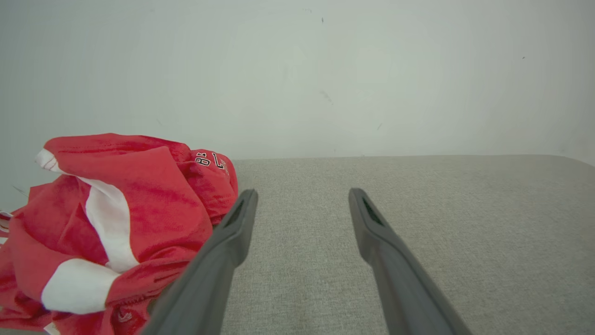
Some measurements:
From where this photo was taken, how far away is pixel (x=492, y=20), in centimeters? 52.5 centimeters.
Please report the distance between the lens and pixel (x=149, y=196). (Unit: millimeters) 198 millimeters.
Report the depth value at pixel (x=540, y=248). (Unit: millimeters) 211 millimeters.
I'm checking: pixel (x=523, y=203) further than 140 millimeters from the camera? Yes.
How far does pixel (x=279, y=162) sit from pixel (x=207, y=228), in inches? 7.4 inches.
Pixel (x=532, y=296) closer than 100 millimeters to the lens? No.
